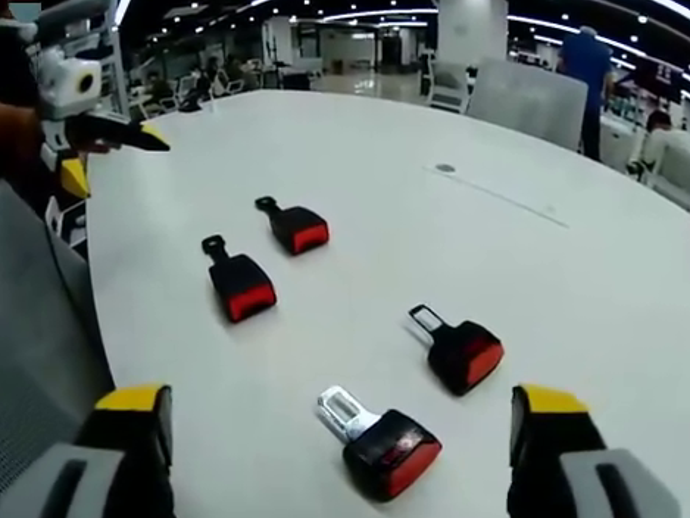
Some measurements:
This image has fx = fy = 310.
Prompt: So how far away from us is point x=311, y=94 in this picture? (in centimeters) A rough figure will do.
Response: About 137 cm

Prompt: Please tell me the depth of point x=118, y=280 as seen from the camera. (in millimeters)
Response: About 305 mm

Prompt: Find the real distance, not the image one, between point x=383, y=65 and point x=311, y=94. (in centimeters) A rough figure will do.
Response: About 544 cm

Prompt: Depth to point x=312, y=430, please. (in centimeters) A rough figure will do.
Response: About 19 cm

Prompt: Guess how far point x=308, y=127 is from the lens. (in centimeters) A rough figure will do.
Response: About 81 cm

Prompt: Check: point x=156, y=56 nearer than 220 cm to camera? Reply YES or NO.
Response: NO

